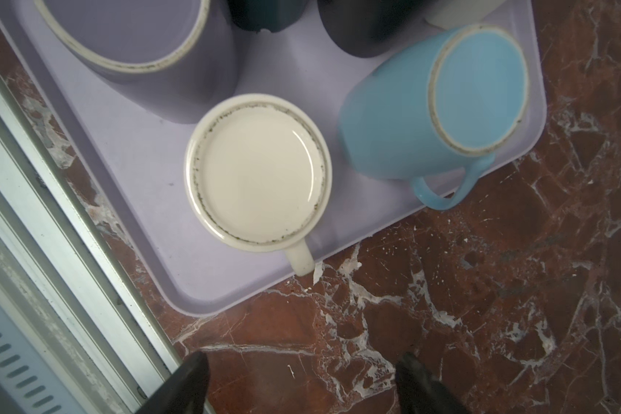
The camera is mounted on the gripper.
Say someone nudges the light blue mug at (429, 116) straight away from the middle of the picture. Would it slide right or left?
right
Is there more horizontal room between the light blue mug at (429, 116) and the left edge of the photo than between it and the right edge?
yes
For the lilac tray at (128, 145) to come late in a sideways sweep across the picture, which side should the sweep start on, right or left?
right
